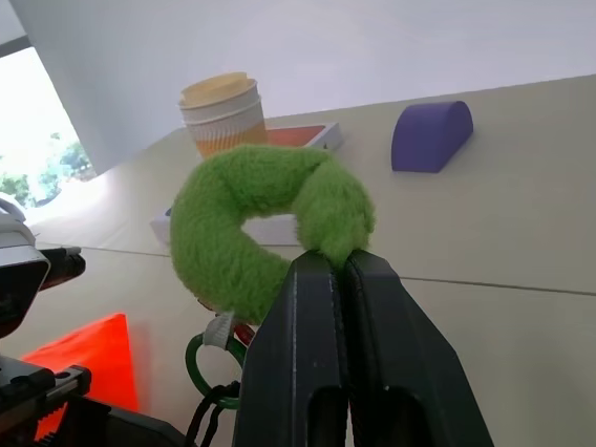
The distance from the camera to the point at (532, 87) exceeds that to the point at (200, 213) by 0.405m.
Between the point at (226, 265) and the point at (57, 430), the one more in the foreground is the point at (226, 265).
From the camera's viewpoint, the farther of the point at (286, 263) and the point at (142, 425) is the point at (142, 425).
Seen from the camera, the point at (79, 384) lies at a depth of 0.166m.
